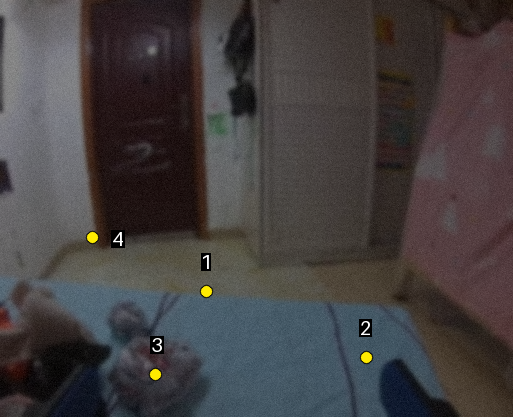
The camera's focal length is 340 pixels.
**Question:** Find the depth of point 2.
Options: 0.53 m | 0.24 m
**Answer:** 0.24 m

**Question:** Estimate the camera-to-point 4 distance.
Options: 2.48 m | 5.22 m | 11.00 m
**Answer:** 2.48 m

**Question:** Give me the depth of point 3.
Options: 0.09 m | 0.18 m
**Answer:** 0.18 m

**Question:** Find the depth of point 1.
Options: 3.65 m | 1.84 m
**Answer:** 1.84 m

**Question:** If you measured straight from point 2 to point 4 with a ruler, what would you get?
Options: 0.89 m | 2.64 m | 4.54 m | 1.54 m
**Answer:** 2.64 m

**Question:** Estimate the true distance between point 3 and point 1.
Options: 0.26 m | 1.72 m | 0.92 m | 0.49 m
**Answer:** 1.72 m

